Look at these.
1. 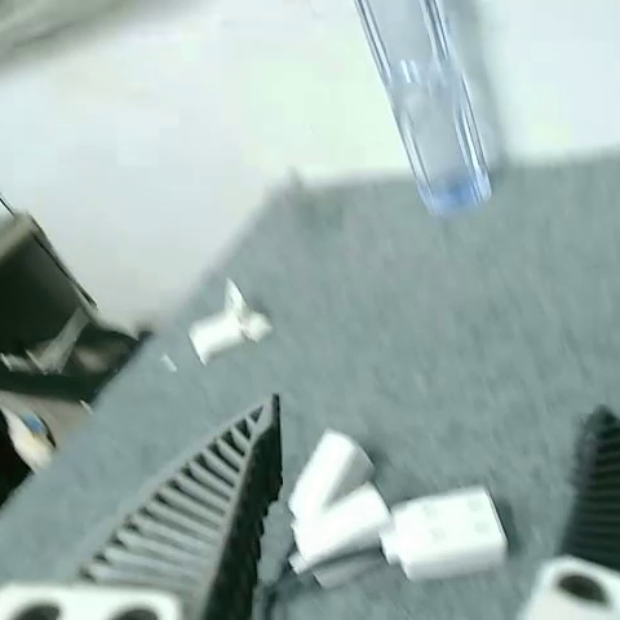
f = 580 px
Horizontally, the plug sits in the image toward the right.
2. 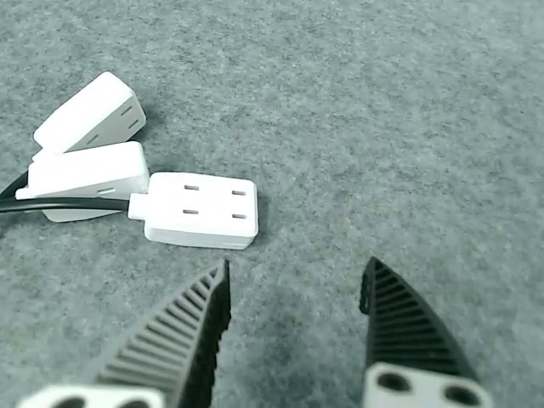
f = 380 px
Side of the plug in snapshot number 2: left.
